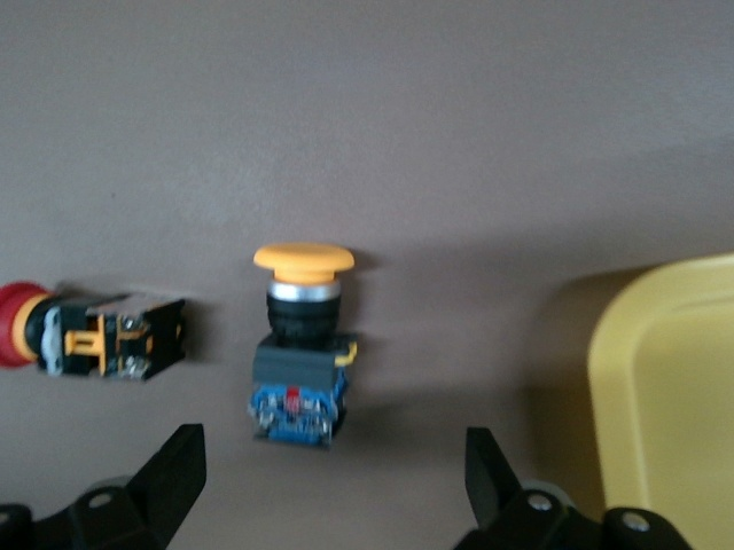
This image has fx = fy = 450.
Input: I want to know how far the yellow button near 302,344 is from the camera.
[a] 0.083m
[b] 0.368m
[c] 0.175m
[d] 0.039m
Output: c
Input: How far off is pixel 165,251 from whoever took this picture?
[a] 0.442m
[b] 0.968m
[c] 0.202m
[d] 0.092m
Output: c
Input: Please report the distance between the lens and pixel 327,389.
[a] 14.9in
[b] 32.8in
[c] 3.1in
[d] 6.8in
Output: d
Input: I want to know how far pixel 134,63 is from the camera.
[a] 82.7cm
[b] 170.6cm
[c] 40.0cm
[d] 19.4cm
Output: d
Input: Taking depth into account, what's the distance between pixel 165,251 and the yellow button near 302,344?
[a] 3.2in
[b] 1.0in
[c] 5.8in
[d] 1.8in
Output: a
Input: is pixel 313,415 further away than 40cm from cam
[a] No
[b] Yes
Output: a
